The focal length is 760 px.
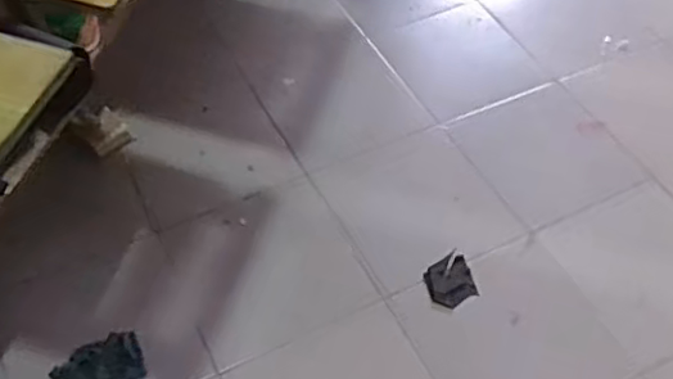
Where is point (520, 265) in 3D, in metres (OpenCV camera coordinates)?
(0.425, 0.174, 1.783)

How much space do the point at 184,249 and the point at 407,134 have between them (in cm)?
71.4

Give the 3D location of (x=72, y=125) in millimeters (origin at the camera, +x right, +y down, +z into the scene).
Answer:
(-650, -158, 1862)

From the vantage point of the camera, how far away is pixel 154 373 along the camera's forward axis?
5.111 ft

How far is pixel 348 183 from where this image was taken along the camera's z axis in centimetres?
217.4

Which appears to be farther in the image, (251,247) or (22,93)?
(251,247)

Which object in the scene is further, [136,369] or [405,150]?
[405,150]

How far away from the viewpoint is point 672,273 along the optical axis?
1797 millimetres

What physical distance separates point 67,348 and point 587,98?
61.06 inches

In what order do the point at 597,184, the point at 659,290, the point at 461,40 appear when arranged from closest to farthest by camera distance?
the point at 659,290 < the point at 597,184 < the point at 461,40

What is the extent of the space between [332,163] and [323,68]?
0.28m

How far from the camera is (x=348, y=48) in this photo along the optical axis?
224.2 centimetres

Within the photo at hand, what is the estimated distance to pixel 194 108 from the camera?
209.7 centimetres

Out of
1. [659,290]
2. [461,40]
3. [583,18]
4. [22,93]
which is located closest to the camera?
[22,93]

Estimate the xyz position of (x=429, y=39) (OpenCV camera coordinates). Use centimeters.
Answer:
(27.8, -45.1, 228.5)

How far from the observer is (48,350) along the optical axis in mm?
1558

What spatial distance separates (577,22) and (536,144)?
686 mm

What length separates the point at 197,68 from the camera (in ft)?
7.37

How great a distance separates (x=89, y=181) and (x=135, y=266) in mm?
261

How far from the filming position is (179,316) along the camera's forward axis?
5.418 ft

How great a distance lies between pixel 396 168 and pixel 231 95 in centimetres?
51.0

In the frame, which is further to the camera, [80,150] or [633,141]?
[633,141]

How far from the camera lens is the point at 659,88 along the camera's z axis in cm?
223.1
